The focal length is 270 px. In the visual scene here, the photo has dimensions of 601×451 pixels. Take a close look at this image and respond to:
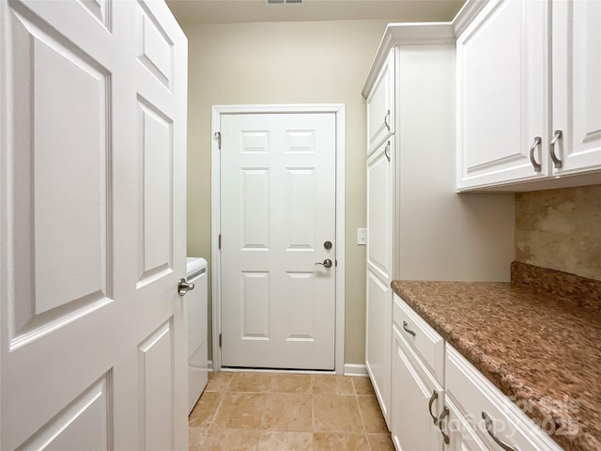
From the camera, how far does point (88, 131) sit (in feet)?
2.06

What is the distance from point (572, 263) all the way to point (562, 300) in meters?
0.16

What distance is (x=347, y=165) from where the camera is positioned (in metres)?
2.08

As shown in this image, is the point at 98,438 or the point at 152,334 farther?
the point at 152,334

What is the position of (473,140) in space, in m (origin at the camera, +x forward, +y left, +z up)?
(1.23, -0.79, 0.39)

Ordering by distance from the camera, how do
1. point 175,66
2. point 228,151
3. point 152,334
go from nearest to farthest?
point 152,334 → point 175,66 → point 228,151

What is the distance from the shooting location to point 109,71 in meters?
0.69

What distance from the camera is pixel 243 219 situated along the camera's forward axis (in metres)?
2.12

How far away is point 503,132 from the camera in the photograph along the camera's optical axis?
3.39 ft

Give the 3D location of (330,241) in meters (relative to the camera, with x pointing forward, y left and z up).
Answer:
(2.10, -0.23, -0.13)

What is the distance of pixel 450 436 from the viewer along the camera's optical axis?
0.83m

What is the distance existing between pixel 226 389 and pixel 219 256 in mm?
947

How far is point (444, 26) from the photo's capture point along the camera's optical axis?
1346mm

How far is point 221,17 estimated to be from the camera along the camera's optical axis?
2.05 metres

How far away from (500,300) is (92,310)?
139 cm

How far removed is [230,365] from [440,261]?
175 centimetres

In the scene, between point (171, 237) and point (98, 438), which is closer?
point (98, 438)

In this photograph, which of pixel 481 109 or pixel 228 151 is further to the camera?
pixel 228 151

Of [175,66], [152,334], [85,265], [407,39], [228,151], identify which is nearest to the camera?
[85,265]

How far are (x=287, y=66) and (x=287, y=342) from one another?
7.06ft

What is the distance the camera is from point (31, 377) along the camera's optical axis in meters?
0.49

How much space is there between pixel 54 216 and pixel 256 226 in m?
1.59

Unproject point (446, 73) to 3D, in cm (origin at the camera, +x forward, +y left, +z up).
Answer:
(138, -74, 77)
